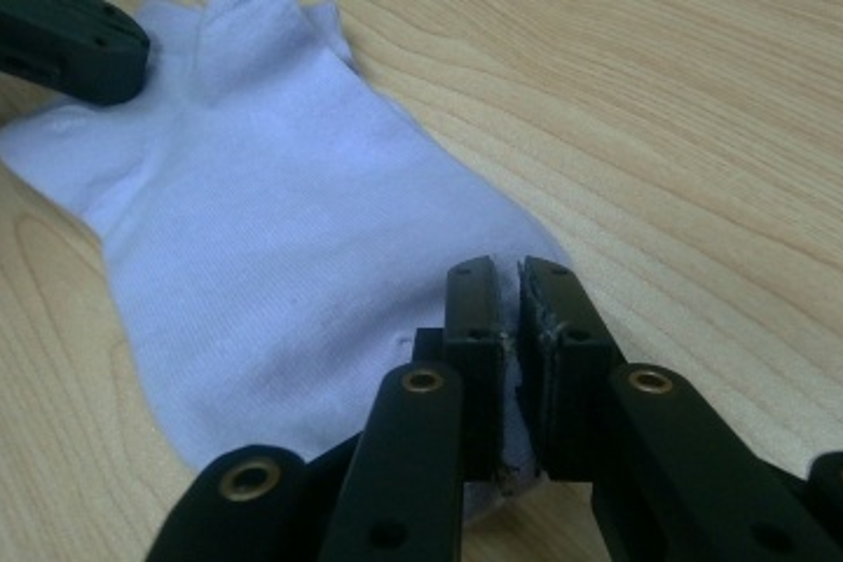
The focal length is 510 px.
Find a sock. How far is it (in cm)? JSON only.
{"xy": [286, 216], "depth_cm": 12.0}
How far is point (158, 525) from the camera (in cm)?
10.4
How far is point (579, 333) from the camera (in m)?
0.076
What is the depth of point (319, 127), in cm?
13.8
